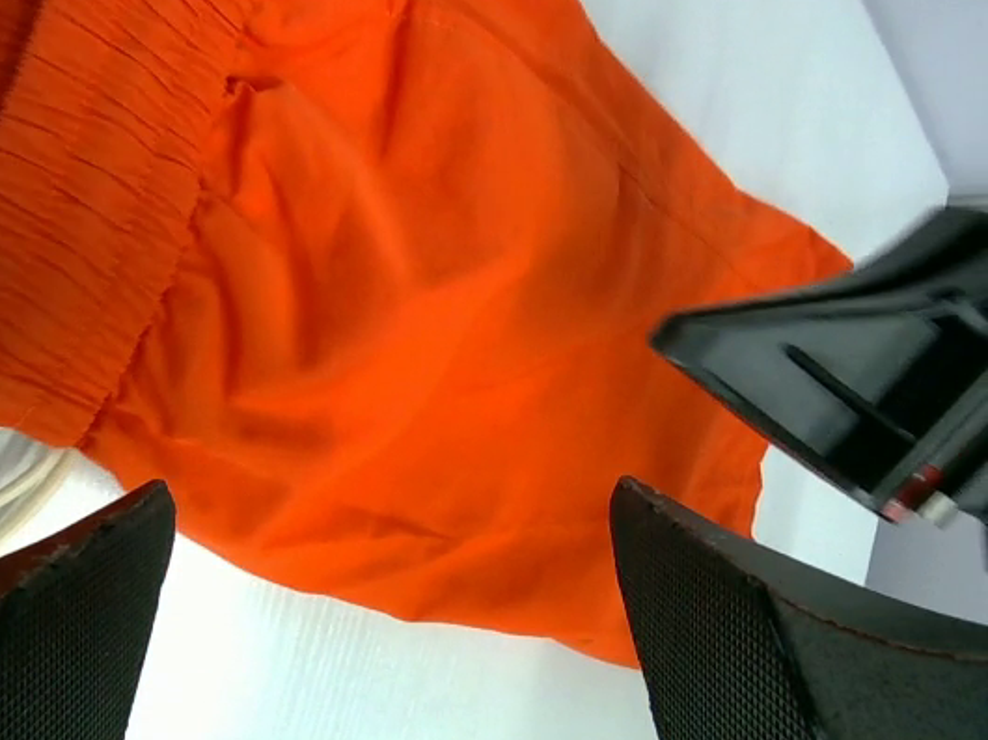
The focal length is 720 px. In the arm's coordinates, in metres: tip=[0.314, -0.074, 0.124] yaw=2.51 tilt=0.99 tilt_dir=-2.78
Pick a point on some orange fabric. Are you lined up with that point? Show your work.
Orange fabric: at (323, 241)
Spot straight below the gripper: (192, 435)
Error right in the picture: about 0.046 m
Error up in the picture: about 0.061 m
Picture right, in the arm's axes = (cos(yaw), sin(yaw)) = (cos(2.51), sin(2.51)) = (-0.807, 0.590)
Picture up, in the arm's axes = (-sin(yaw), cos(yaw)) = (-0.590, -0.807)
Move = error right * picture right + error up * picture up = 0.046 * (-0.807, 0.590) + 0.061 * (-0.590, -0.807) = (-0.073, -0.022) m
Goal = tip + move = (0.314, -0.074) + (-0.073, -0.022) = (0.241, -0.096) m
Length of the move = sqrt((-0.073)^2 + (-0.022)^2) = 0.076 m
Lined up (within 0.02 m)? 0.076 >= 0.02, so no
